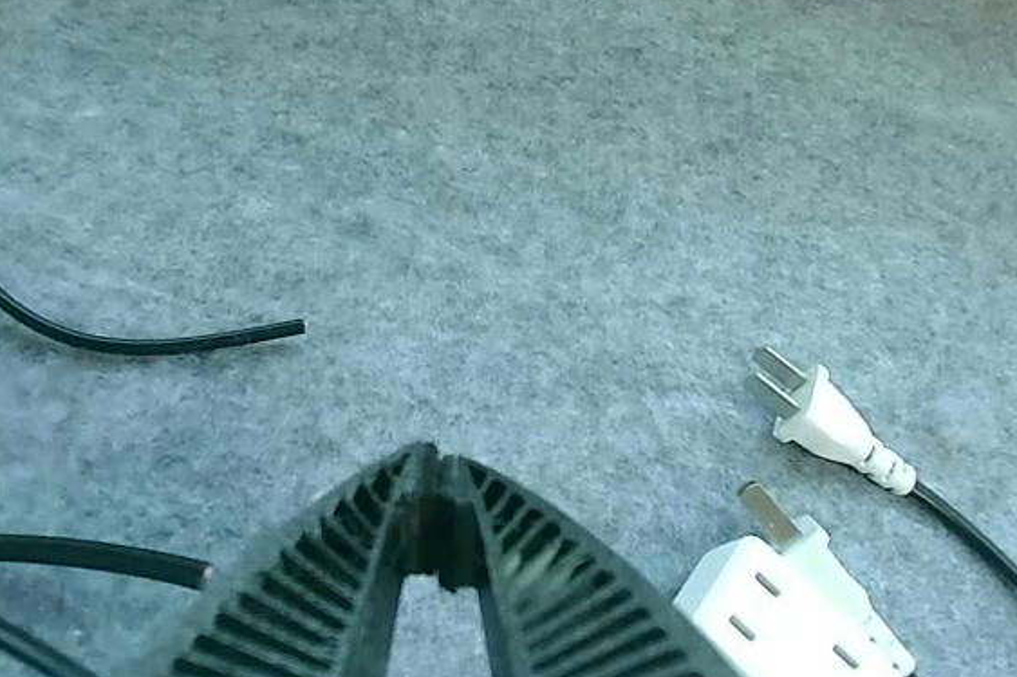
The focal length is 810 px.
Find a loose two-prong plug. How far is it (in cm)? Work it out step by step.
Pixel: (821, 414)
Endpoints: (756, 353), (869, 479)
Apparent size = √((869 - 756)² + (479 - 353)²) = 169 px
Real size ≈ 4.6 cm
Distance = focal length × real size / apparent size = 810 × 4.6 / 169 = 22.0 cm
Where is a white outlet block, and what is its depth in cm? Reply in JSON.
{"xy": [797, 621], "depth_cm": 18.1}
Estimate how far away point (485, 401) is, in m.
0.211
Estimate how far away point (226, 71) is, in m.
0.250
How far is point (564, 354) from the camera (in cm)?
22.5
